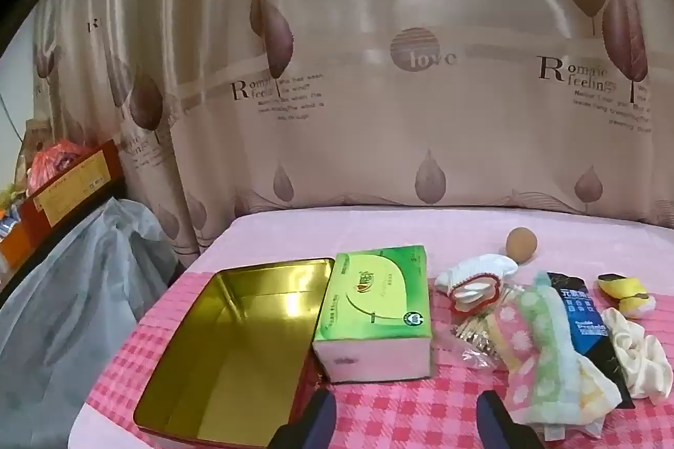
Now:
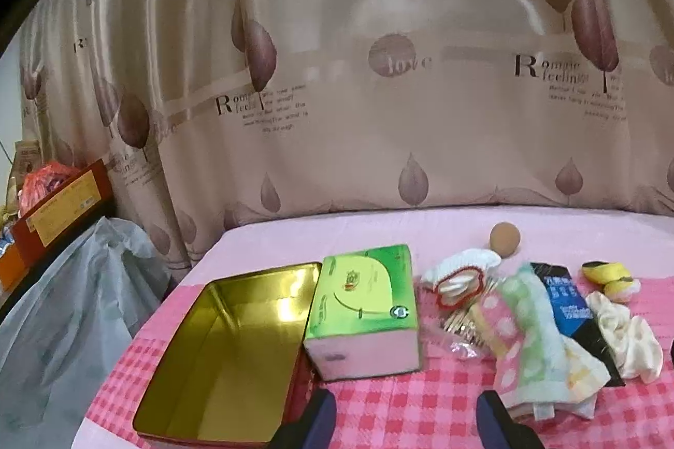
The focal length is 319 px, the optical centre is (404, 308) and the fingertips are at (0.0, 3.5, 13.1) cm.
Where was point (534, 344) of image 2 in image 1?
[550, 363]
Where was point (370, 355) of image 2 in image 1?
[380, 360]
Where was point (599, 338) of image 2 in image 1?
[613, 357]
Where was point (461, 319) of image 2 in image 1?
[474, 327]
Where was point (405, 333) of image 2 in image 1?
[418, 341]
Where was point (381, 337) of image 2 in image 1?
[393, 344]
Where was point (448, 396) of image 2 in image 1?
[458, 407]
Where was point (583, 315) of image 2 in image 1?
[598, 332]
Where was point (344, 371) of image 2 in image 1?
[353, 374]
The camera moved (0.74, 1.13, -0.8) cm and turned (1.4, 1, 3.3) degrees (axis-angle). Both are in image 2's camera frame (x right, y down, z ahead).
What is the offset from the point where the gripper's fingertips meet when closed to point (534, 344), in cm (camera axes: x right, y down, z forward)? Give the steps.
Match in image 1: (550, 363)
Lens distortion: too large to triangulate
Depth by eye ≈ 21.1 cm
Right of the camera ≈ 9.2 cm
Down from the camera ≈ 2.6 cm
Offset = (right, down, depth) - fingertips = (9.2, 2.6, 21.1) - (0.0, 3.5, 13.1) = (9.2, -0.9, 8.0) cm
Would the fingertips close on that exact spot? no
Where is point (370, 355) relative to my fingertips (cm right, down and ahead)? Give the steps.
Match in image 1: (380, 360)
Lens distortion: small
With the camera's turn undone = (380, 360) rotated by (-1.4, -1, -3.3) degrees = (378, 370)
Parallax in y = 370 - 355 = 15 px
Pixels from centre = 370 - 308 = 62 px
Depth = (focal length · move down - pixels from centre · move ahead) / parallax = (319 · 1.13 - 62 · (-0.8)) / 15 = (360.47 - (-49.6)) / 15 = 410.07 / 15 = 27.3 cm
Right of the camera = (x - centre x) · depth / focal length = (370 - 404) · 27.3 / 319 = -2.9 cm
Down from the camera = (y - centre y) · depth / focal length = (355 - 308) · 27.3 / 319 = 4.0 cm
Offset = (right, down, depth) - fingertips = (-2.9, 4.0, 27.3) - (0.0, 3.5, 13.1) = (-2.9, 0.5, 14.2) cm
Would the fingertips close on that exact spot? no
